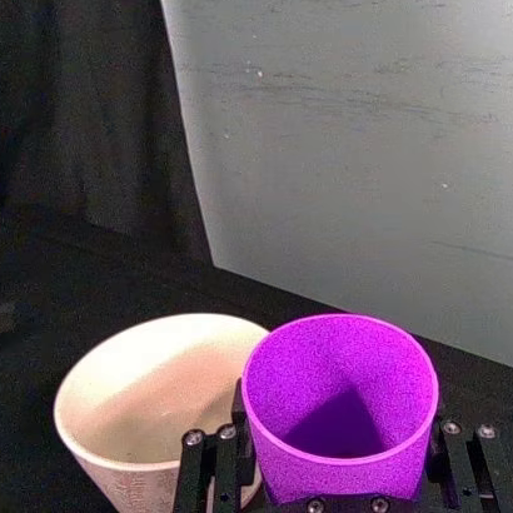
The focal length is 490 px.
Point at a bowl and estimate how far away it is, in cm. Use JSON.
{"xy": [153, 401], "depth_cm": 33.9}
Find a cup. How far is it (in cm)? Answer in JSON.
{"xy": [339, 403], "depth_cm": 16.0}
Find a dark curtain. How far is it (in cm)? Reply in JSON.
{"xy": [28, 75], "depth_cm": 79.1}
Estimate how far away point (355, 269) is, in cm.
83.8
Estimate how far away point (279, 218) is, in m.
0.899
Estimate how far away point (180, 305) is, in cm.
50.5
